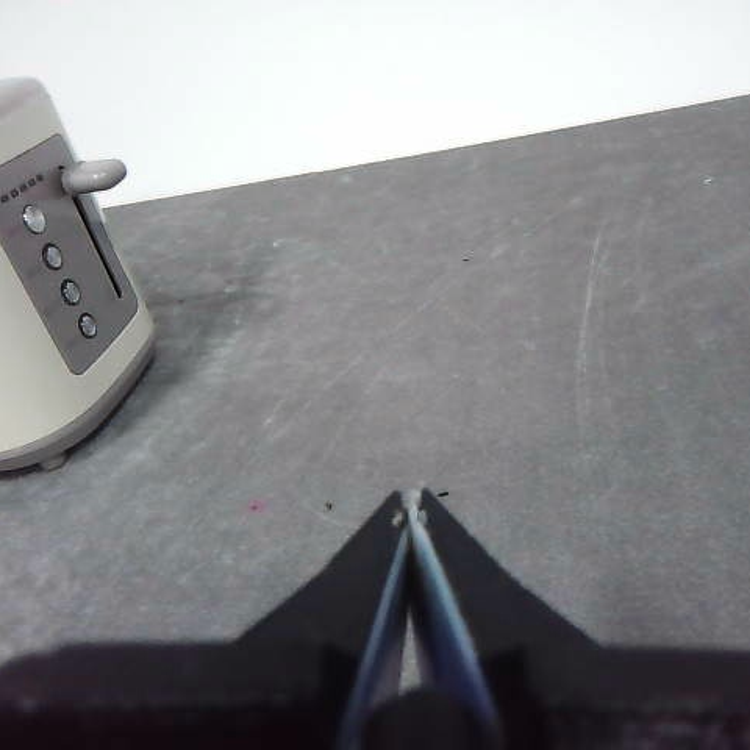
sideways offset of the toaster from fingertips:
19.0 cm to the left
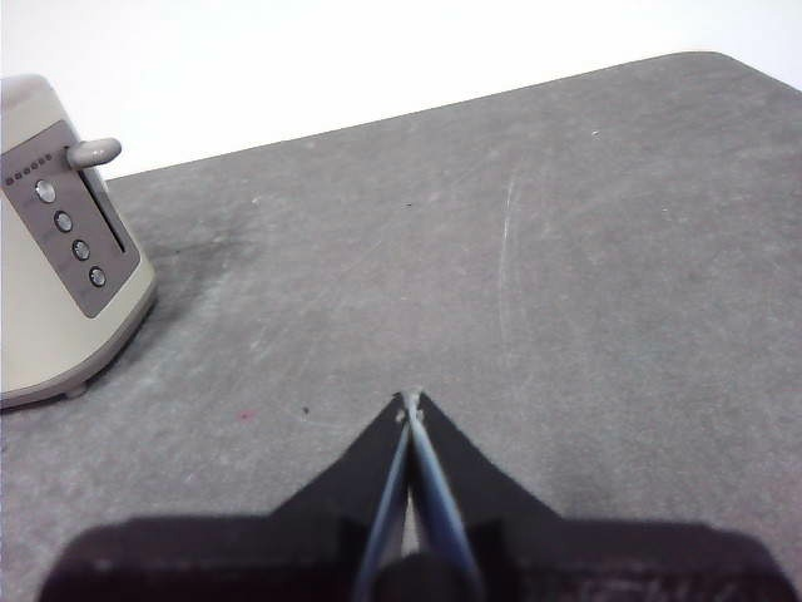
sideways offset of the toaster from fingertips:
21.1 cm to the left
